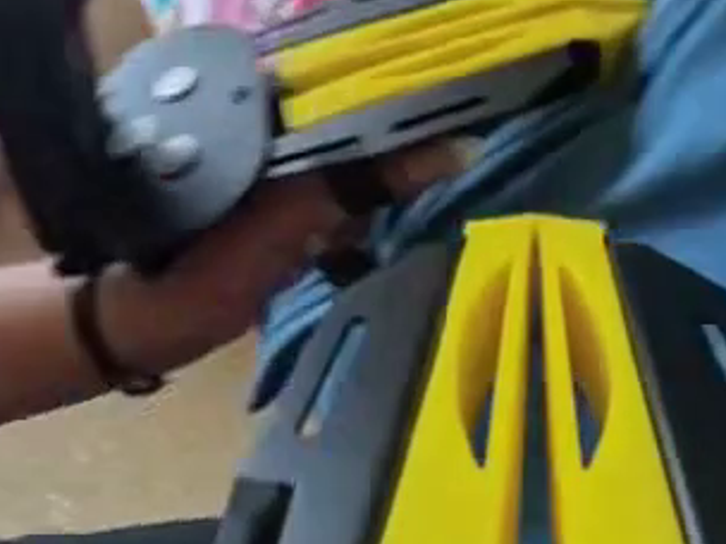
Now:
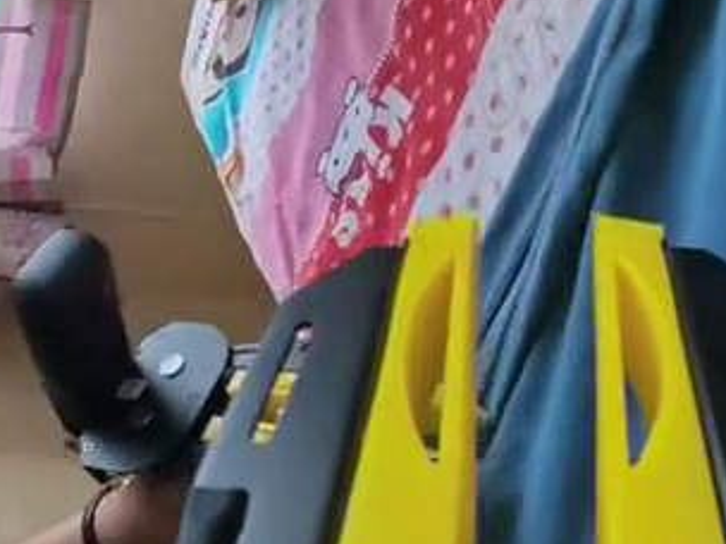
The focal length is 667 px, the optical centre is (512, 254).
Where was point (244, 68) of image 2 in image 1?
out of view
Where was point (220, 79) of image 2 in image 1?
out of view
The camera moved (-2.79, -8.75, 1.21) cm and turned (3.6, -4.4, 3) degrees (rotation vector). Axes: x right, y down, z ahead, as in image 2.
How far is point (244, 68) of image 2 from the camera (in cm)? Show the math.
Match in image 1: out of view, so can't triangulate
Depth ≈ 61.4 cm
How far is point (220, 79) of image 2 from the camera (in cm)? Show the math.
Match in image 1: out of view, so can't triangulate
Depth ≈ 65.0 cm
